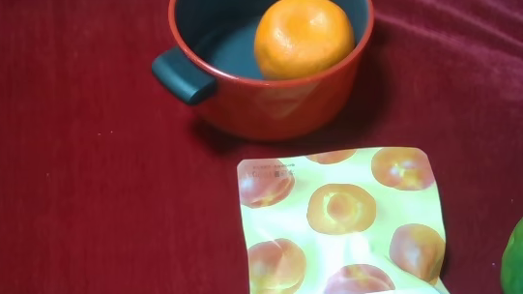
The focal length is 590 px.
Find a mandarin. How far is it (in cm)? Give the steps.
Pixel: (303, 36)
Endpoints: (254, 49), (349, 22)
Span in the image = sqrt((349 - 254)^2 + (49 - 22)^2) = 99 px
True span ≈ 7.0 cm
Depth = focal length * true span / span in the image = 590 * 7.0 / 99 = 41.7 cm
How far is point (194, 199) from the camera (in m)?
0.420
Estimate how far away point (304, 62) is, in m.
0.419
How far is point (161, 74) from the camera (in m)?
0.403
